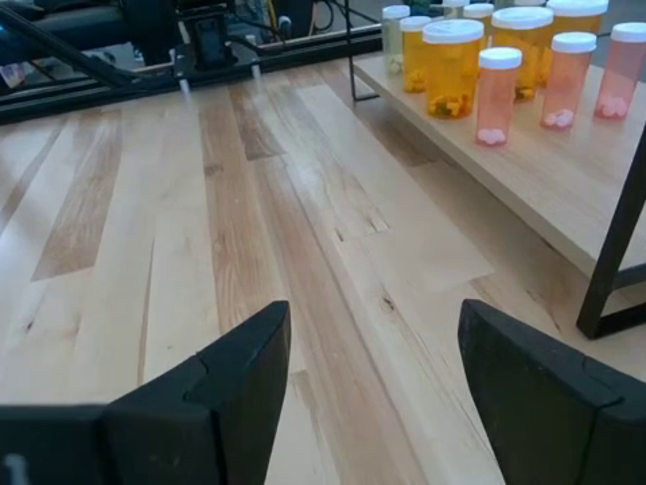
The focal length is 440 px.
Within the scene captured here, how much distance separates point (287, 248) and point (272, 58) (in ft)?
1.482

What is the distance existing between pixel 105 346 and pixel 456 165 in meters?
0.307

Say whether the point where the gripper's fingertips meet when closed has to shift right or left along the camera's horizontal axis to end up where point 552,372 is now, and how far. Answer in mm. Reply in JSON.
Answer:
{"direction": "right", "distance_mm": 21}

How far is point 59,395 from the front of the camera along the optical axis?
0.242 meters

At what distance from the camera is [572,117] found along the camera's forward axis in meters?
0.314

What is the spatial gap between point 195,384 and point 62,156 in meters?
0.543

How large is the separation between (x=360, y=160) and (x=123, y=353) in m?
0.260

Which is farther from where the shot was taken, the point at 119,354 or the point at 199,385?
the point at 119,354

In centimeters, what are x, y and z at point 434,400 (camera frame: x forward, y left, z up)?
(21.1, -5.4, -7.7)

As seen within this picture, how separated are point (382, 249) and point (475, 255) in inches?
2.46

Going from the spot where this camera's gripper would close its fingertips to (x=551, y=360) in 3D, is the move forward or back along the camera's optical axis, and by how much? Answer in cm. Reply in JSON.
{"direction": "back", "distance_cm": 3.9}

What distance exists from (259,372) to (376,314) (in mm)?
187

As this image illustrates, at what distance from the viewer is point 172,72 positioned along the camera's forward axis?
67.3 centimetres

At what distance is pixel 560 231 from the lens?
229mm

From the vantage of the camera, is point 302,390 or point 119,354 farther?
point 119,354

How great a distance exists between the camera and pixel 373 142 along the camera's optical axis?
44.2 centimetres

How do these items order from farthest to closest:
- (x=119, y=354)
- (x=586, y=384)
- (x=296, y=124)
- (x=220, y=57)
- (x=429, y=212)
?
1. (x=220, y=57)
2. (x=296, y=124)
3. (x=429, y=212)
4. (x=119, y=354)
5. (x=586, y=384)

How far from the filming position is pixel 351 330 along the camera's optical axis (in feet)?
0.828

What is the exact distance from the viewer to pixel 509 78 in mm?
281

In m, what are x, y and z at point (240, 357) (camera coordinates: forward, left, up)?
(0.075, 0.014, -0.020)

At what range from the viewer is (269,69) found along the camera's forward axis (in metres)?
0.675

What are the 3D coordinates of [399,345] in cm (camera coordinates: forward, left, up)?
(23.9, -4.2, -5.7)

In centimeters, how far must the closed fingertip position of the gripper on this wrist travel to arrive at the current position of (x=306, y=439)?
12.2

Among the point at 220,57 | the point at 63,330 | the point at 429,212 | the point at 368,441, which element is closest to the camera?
the point at 368,441

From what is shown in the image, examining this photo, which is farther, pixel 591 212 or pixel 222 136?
pixel 222 136

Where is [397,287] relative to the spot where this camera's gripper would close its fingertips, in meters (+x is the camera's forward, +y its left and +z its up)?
(0.167, -0.033, -0.009)

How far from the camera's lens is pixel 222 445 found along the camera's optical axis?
6.3 centimetres
